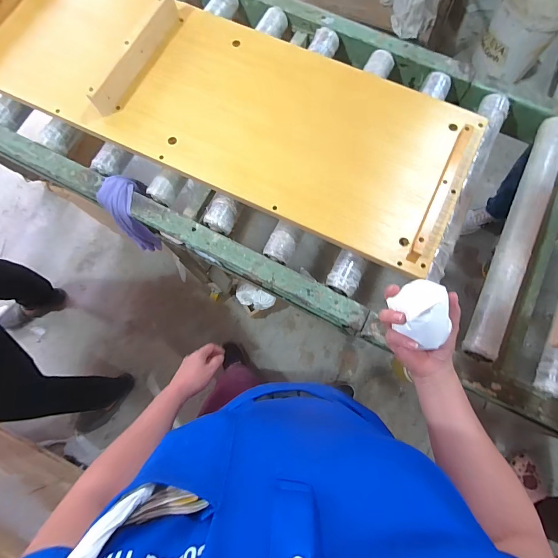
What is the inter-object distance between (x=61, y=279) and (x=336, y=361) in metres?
1.210

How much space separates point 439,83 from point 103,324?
4.864 feet

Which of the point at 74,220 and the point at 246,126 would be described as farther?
the point at 74,220

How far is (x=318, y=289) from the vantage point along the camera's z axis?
66.7 centimetres

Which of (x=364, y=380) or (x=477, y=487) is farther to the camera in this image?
(x=364, y=380)

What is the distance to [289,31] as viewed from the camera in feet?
2.787

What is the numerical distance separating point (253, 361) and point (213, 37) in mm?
1092

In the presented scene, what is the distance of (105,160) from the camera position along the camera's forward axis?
761mm

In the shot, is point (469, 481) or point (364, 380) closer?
point (469, 481)

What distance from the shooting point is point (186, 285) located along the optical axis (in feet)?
4.579

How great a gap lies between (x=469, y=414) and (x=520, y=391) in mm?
284

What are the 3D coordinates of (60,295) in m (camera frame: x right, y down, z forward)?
(-0.911, 0.066, 1.450)

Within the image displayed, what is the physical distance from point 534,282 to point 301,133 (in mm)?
588

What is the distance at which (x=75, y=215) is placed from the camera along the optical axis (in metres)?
1.472

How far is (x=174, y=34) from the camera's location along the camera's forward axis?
780 mm

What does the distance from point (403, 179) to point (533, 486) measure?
1218mm

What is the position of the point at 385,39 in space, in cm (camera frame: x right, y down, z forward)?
(26.2, -58.5, 77.8)

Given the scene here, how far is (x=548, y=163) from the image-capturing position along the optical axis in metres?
0.686

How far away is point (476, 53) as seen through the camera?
1.509m

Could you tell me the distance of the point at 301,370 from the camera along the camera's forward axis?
4.374 feet

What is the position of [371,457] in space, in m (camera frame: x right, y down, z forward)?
(0.075, 0.144, 0.268)

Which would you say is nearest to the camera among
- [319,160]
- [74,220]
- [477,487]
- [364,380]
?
[477,487]

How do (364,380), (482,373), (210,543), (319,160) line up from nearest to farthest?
(210,543)
(482,373)
(319,160)
(364,380)
